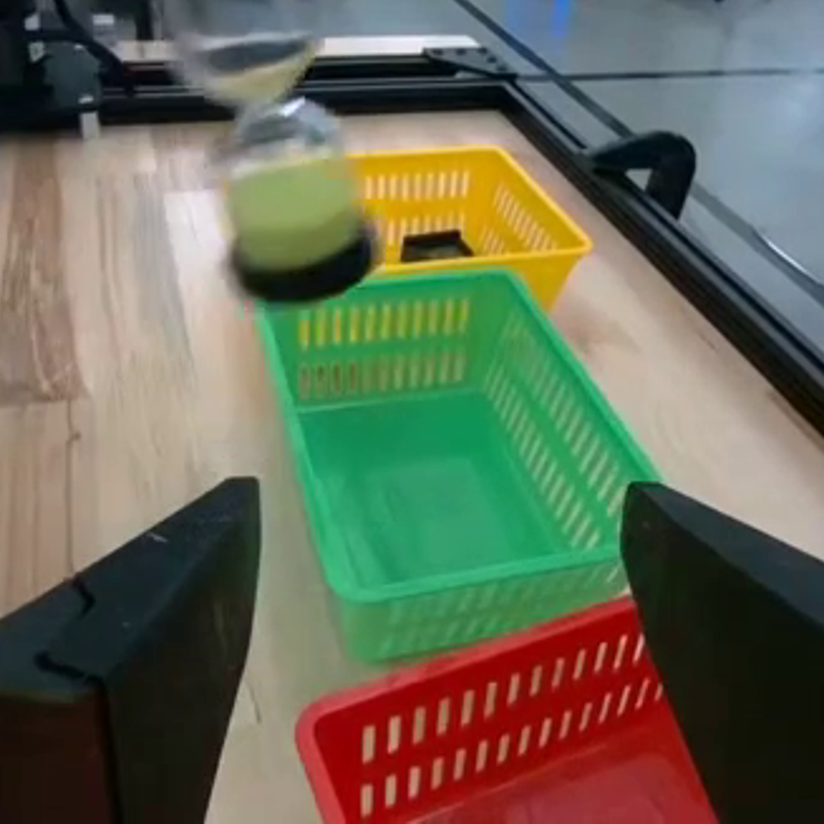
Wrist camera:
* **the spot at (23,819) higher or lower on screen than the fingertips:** Lower
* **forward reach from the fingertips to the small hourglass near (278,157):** 13 centimeters
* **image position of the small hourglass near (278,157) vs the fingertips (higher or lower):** Higher
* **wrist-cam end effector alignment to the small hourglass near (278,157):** Left: 3 centimeters and up: 3 centimeters
